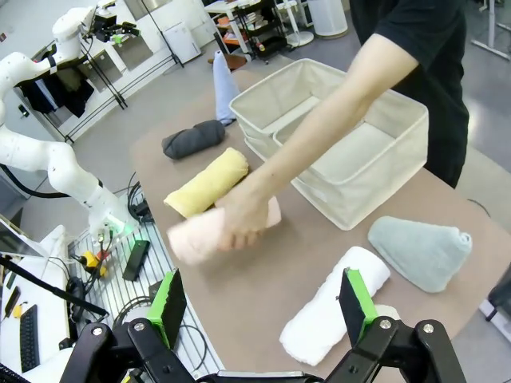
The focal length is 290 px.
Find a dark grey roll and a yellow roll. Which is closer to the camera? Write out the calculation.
Dark grey roll: at (206, 135), depth ~ 86.0 cm
Yellow roll: at (213, 183), depth ~ 71.2 cm
Depths: 71.2 < 86.0
Closer: yellow roll
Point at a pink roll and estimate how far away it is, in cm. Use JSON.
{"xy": [194, 238], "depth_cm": 52.5}
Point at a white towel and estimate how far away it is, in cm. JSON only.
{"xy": [309, 335], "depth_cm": 41.1}
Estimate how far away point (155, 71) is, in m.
3.954
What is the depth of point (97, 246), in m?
1.008
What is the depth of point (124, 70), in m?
3.709
